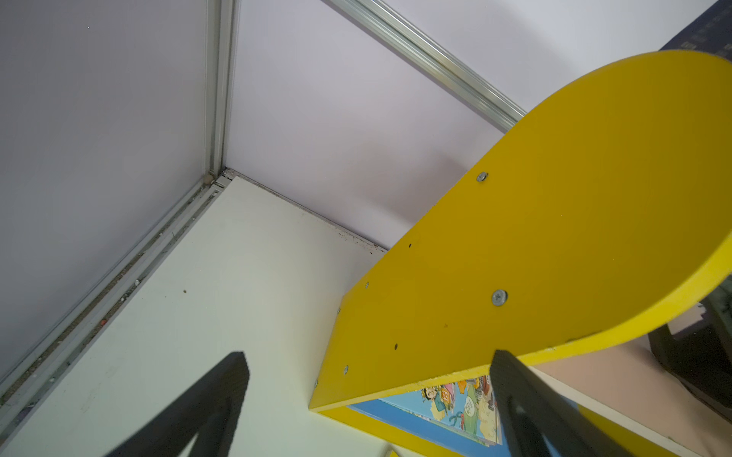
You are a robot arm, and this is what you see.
Seen from the camera, the spot at pixel 415,80 lies at a depth of 41 centimetres.
From the viewpoint of this photo, the spot at pixel 353,334 is 39 centimetres away.
The real-world distance between the spot at pixel 268,96 and the spot at pixel 591,49 is approximately 51 centimetres.
Comparing how far the spot at pixel 585,88 and the spot at pixel 591,49 are from the camera, the farther is the spot at pixel 591,49.
Along the camera's viewing axis, the spot at pixel 268,96 is 48 centimetres out.
The spot at pixel 481,147 sits 46 centimetres from the camera.
The camera is separated from the spot at pixel 119,179 by 35 centimetres.
As the crow flies, the spot at pixel 585,88 to the spot at pixel 415,80 is 28 centimetres.
